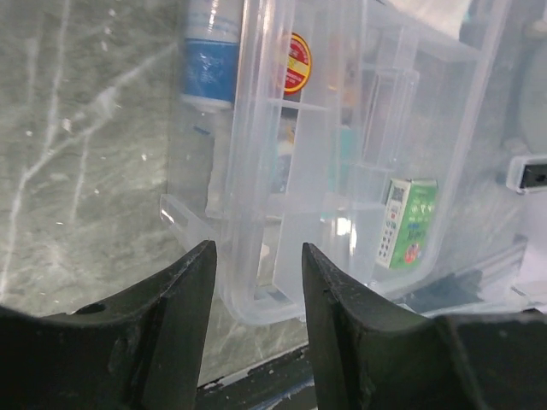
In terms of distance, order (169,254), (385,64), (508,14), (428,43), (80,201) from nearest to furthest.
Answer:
(80,201) → (169,254) → (385,64) → (428,43) → (508,14)

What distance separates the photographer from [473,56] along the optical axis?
0.405 meters

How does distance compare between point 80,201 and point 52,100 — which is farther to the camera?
point 80,201

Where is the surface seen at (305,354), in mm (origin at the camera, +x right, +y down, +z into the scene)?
(39, 175, 395)

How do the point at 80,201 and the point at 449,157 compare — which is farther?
the point at 449,157

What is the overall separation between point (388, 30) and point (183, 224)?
0.260 metres

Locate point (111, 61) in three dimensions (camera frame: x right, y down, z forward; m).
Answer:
(-0.098, -0.089, 0.202)

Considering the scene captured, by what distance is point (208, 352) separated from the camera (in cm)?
31.3

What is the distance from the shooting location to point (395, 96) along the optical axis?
34.9 cm

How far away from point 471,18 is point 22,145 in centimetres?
45.3

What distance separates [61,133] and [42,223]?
0.058 metres

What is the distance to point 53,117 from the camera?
19.5cm

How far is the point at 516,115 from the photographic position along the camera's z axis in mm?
508

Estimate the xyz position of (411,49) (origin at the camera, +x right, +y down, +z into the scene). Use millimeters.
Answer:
(143, -162, 341)

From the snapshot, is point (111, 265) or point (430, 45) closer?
point (111, 265)

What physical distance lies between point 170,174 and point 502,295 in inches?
29.73

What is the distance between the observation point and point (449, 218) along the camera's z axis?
483mm

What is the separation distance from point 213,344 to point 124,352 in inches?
10.66

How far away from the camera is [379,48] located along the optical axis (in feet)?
1.033

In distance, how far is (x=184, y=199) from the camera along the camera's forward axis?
255 millimetres

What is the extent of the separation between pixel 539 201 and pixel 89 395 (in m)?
0.825

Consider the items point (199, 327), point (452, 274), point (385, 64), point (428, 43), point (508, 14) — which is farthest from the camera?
point (452, 274)

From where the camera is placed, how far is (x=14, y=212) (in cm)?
19.9
